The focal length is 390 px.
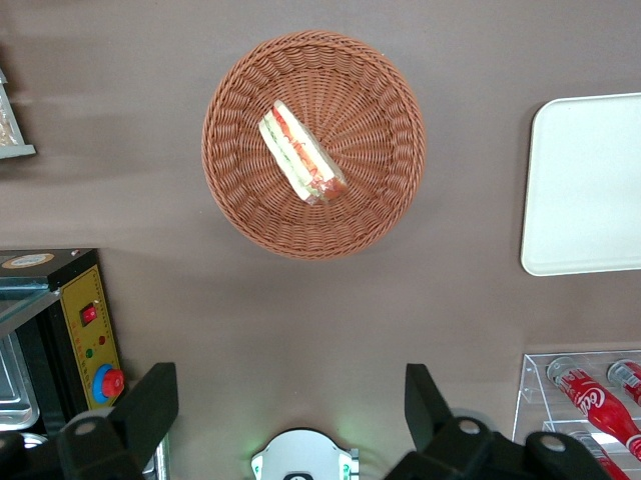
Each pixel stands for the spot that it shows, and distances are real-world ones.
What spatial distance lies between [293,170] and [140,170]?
0.843 feet

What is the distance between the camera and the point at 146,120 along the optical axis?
546 mm

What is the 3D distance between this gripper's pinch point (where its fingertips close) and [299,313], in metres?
0.484

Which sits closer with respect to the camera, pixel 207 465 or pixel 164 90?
pixel 164 90

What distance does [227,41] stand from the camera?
51.6 cm

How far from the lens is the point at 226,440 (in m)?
0.725

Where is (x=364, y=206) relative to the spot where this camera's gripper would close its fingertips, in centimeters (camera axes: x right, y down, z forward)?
(7.2, -10.9, 40.6)

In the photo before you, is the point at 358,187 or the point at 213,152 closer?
the point at 213,152

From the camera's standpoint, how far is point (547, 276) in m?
0.624

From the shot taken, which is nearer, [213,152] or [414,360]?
[213,152]

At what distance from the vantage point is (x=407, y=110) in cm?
48.8

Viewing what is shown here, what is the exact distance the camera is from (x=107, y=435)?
0.102 meters

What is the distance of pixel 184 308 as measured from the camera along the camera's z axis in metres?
0.639

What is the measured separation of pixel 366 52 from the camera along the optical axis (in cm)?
46.9

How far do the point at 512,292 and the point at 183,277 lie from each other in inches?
20.98

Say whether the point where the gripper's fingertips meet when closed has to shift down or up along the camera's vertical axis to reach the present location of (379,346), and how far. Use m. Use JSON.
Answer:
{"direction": "down", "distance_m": 0.121}

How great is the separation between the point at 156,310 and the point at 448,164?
51.6 cm

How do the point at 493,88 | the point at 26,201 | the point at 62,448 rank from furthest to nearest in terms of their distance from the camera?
the point at 26,201
the point at 493,88
the point at 62,448

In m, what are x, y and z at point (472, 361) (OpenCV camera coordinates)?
(0.259, 0.202, 0.673)

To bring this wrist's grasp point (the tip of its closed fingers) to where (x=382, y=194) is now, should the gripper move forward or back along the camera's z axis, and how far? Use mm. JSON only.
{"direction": "forward", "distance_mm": 395}

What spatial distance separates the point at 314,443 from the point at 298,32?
0.641 meters

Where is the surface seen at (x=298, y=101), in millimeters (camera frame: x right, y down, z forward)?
(-33, -195, 526)

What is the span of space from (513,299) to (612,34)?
0.396m

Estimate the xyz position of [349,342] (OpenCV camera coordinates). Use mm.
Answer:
(44, 165, 660)

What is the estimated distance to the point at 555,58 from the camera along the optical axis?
1.718ft

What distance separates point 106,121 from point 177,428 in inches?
21.42

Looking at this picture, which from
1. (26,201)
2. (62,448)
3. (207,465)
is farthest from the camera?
(207,465)
